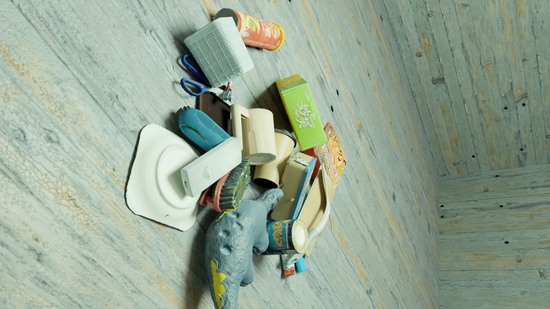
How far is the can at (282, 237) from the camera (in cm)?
87.5
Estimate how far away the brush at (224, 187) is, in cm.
75.8
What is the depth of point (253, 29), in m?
0.917
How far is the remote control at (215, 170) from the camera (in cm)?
70.3
